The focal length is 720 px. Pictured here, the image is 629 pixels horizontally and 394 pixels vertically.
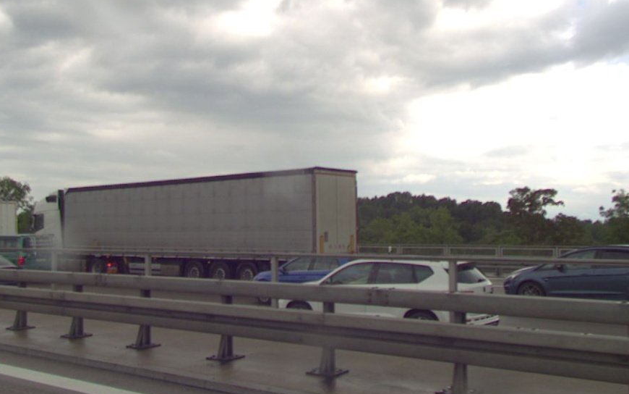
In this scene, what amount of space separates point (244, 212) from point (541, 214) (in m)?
33.0

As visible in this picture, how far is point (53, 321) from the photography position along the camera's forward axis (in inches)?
416

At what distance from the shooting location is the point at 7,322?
10599 millimetres

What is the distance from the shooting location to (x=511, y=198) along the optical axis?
5253 cm

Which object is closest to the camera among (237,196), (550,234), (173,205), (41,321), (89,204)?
(41,321)

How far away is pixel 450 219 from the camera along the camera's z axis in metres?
81.1

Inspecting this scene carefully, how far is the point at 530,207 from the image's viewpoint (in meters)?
51.1

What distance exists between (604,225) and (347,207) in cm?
5357

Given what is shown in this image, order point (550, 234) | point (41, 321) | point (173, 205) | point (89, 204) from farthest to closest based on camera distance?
point (550, 234)
point (89, 204)
point (173, 205)
point (41, 321)

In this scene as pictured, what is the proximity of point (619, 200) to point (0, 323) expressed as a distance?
67.4 metres

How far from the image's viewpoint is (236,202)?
81.8 ft

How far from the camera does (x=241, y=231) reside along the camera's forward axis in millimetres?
24753

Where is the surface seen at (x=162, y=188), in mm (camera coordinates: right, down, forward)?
(-5881, -304, 27387)

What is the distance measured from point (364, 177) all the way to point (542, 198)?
3131cm

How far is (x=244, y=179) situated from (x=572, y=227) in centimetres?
3267

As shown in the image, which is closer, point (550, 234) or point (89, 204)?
point (89, 204)

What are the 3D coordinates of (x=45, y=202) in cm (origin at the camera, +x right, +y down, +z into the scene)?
(-1226, 24, 3193)

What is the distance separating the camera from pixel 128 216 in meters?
28.4

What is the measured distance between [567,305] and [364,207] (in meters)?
19.3

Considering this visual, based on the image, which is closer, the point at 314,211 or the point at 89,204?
the point at 314,211

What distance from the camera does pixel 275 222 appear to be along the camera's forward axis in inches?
937

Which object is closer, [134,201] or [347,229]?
[347,229]

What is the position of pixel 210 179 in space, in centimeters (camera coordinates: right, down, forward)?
(-374, -59, 2548)
